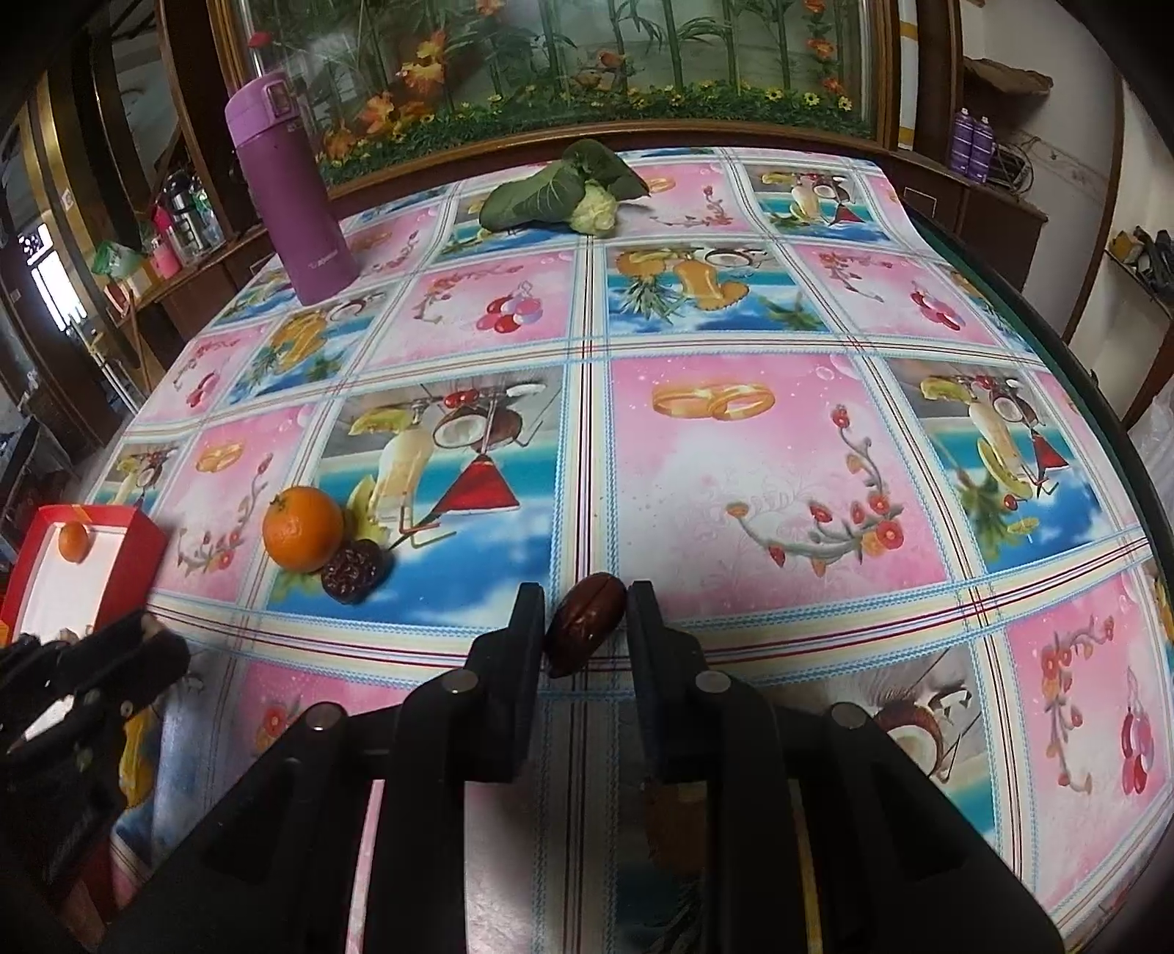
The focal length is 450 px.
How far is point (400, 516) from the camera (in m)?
0.173
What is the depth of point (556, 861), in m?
0.092
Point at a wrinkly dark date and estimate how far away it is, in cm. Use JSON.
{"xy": [593, 607], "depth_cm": 11.7}
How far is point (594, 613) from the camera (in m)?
0.117
